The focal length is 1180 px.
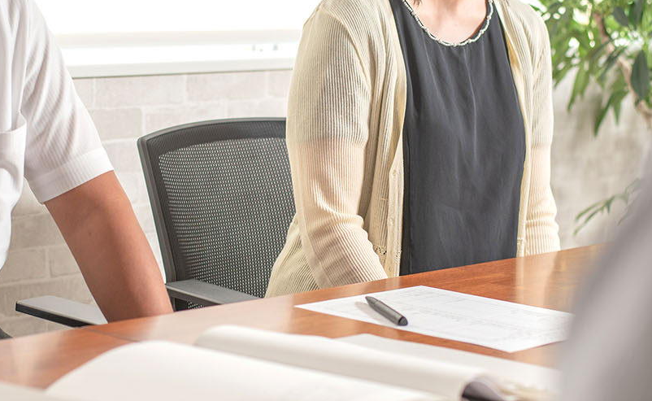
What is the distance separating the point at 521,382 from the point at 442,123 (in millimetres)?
1095

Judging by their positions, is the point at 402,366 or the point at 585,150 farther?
the point at 585,150

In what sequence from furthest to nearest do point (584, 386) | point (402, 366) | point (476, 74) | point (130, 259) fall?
point (476, 74)
point (130, 259)
point (402, 366)
point (584, 386)

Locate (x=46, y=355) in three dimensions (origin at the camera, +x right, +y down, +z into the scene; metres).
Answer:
(-0.28, 0.16, 1.17)

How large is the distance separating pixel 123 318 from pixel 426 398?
99 cm

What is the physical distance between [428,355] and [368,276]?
75 centimetres

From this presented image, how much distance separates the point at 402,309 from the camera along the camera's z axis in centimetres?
140

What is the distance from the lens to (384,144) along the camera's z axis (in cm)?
203

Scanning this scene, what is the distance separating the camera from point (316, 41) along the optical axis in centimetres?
201

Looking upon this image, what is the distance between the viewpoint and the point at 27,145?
1889 mm

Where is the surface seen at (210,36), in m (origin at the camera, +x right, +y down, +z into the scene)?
(-0.31, -0.44, 3.20)

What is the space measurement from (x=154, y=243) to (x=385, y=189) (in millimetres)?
1293

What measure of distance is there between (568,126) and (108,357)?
3371 millimetres

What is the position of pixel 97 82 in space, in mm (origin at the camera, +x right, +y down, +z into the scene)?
(-576, -299, 2964)

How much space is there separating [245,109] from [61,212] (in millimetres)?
1449

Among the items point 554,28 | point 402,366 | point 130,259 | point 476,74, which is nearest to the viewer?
point 402,366

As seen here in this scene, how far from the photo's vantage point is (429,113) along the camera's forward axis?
6.77 ft

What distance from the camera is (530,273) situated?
1.69 meters

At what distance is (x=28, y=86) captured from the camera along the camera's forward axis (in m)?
1.88

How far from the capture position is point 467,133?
2.13 m

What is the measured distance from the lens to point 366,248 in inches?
76.2

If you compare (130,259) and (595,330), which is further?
(130,259)
